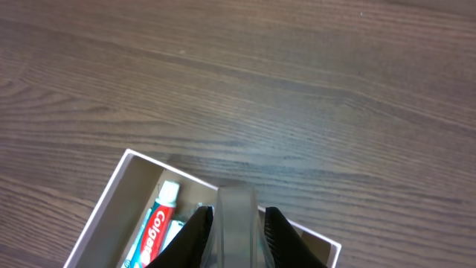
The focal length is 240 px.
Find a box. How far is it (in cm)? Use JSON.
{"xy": [141, 173], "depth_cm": 24.0}
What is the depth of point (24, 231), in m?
0.286
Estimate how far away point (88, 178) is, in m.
0.299
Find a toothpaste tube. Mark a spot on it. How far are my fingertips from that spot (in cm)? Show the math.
Where the fingertips would meet: pixel (235, 221), depth ~ 9.5 cm
Toothpaste tube: pixel (149, 245), depth ~ 23.5 cm
Ahead = object depth - fingertip depth = 23.5 - 9.5 = 14.0 cm
Right of the fingertips ~ -8.4 cm
Down from the fingertips ~ 7.5 cm
Total distance = sqrt(ahead**2 + right**2 + down**2) = sqrt(14.0**2 + (-8.4)**2 + 7.5**2) = 18.0 cm
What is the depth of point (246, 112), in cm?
31.2
